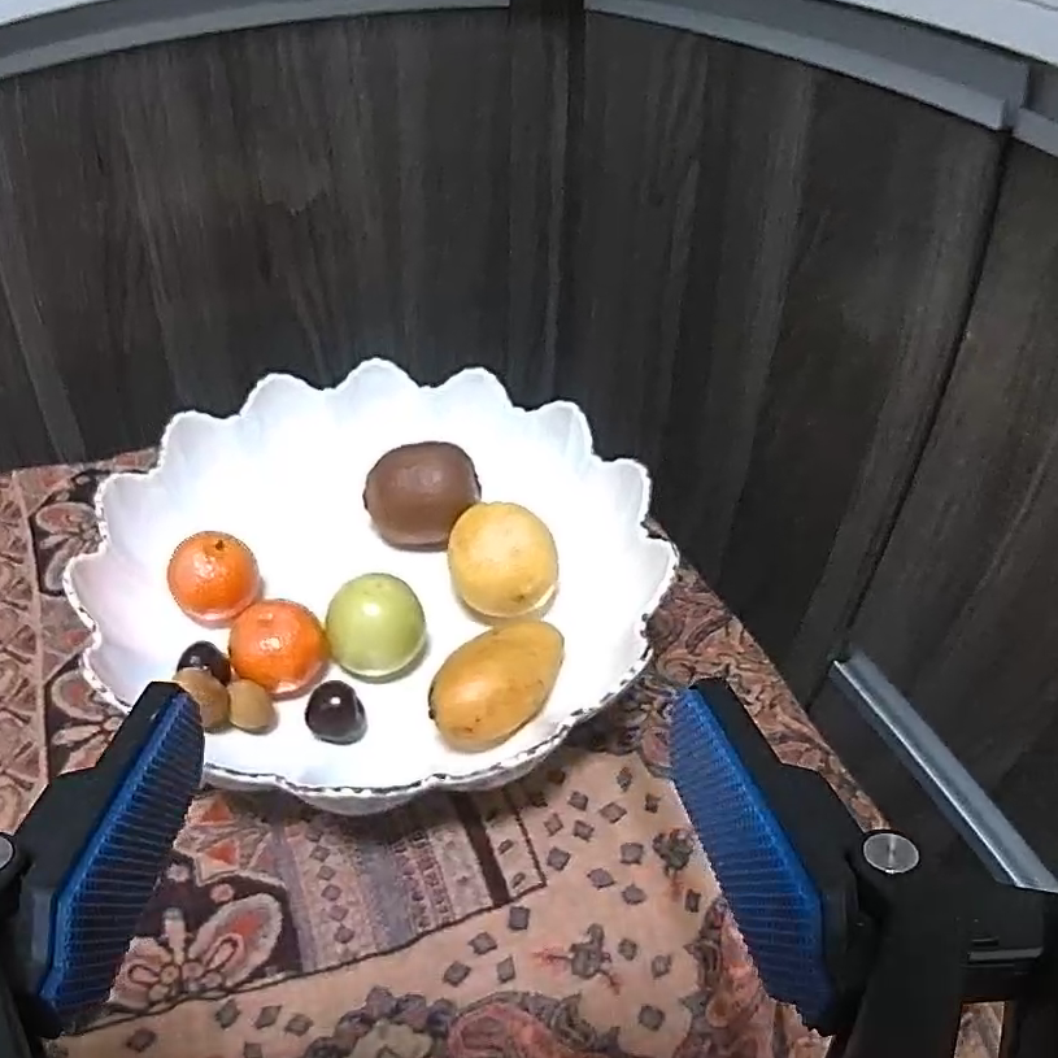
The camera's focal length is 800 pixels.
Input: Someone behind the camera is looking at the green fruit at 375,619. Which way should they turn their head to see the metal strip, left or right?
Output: right
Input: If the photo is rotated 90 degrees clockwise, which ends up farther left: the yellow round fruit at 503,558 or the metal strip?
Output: the metal strip
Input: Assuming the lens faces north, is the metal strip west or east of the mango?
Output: east
